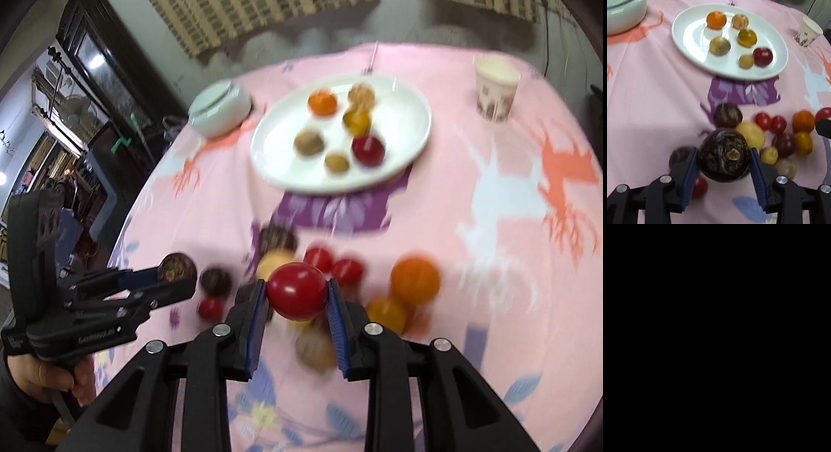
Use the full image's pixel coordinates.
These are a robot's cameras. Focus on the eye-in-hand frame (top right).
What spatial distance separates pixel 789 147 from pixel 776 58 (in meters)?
0.20

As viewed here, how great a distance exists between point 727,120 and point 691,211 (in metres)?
0.14

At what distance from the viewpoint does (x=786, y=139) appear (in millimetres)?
207

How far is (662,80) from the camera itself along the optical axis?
230mm

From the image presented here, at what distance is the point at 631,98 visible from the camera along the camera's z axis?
0.679 ft

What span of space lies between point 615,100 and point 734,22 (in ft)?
0.99

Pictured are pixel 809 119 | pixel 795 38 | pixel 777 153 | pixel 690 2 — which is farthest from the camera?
pixel 795 38

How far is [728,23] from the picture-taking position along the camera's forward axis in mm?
332

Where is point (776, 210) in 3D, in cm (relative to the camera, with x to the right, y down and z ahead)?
(3.0, 5.2, 6.4)

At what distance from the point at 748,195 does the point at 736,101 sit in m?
0.15

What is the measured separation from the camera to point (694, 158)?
0.348 feet

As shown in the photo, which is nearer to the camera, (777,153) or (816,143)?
(777,153)

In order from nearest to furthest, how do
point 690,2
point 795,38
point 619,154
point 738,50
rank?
point 619,154 → point 738,50 → point 690,2 → point 795,38

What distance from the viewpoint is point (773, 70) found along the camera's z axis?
27.9cm

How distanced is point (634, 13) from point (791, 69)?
1.265 ft

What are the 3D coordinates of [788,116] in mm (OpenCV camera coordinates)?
(131, 9, 265)

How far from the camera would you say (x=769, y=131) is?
0.24 m

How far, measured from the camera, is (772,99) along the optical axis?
27.2 centimetres

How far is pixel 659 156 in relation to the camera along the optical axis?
187 mm

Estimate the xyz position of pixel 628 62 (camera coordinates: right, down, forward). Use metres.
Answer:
(-0.167, -0.092, 0.231)

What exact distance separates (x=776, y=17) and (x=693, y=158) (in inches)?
20.19

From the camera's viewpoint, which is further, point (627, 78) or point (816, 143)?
point (816, 143)

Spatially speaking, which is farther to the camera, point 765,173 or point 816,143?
point 816,143
